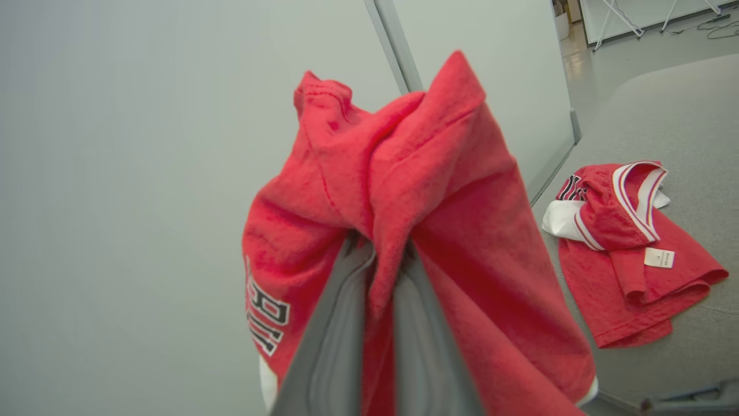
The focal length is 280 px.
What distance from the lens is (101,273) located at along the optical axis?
34.9 cm

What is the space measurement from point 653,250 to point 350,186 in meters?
0.50

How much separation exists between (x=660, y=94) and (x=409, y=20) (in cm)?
73.3

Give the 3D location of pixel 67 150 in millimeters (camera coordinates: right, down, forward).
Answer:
(-370, -56, 319)

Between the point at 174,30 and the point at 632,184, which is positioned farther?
the point at 632,184

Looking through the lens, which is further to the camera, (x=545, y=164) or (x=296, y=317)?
(x=545, y=164)

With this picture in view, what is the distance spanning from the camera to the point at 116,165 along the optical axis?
352mm

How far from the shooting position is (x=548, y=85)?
3.845 feet

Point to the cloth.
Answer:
[450,202]

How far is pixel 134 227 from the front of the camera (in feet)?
1.21

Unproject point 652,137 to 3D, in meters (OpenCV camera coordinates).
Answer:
(0.619, -0.130, 0.592)

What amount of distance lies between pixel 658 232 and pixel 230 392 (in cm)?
71.8

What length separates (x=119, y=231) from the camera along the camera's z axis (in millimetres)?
360

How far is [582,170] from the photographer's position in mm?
470

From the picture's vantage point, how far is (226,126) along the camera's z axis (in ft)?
1.43

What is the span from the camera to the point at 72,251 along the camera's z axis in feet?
1.08

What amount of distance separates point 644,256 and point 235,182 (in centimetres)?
61.3

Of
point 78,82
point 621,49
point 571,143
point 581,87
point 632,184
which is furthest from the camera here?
point 621,49
